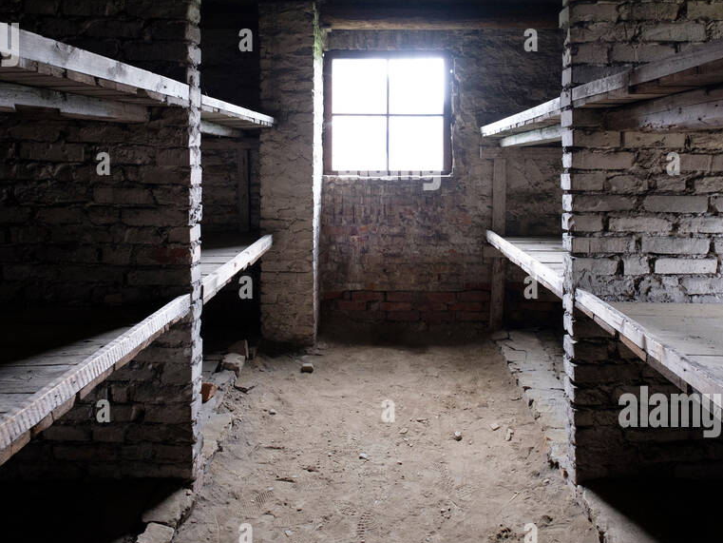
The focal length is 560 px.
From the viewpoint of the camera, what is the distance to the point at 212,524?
3349mm

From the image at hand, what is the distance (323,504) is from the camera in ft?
11.8

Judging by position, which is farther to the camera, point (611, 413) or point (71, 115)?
point (611, 413)

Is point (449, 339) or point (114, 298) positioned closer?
point (114, 298)

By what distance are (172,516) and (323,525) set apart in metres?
0.83

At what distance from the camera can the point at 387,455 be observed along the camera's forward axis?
4090mm

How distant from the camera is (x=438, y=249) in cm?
601

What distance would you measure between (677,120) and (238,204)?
443 centimetres

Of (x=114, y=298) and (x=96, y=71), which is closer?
(x=96, y=71)

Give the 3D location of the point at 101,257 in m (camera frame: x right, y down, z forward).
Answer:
(-1.39, -0.09, 3.07)

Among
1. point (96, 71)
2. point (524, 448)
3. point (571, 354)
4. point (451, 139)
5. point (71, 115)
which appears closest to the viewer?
point (96, 71)

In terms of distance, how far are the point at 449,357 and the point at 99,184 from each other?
3.69 m

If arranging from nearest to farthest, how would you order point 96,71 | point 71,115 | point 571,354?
point 96,71 < point 71,115 < point 571,354

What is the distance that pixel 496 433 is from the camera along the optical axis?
4304 millimetres

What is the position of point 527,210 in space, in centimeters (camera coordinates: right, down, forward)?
(178, -66, 584)

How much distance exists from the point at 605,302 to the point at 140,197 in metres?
2.49

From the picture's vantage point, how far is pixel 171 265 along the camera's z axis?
309 cm

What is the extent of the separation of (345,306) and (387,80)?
249cm

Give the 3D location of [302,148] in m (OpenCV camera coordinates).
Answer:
(-0.56, -1.18, 5.26)

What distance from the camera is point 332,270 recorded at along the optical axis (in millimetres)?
6119

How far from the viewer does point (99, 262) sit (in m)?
3.08

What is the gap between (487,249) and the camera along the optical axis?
19.6 feet

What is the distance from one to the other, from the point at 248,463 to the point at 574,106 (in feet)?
10.0
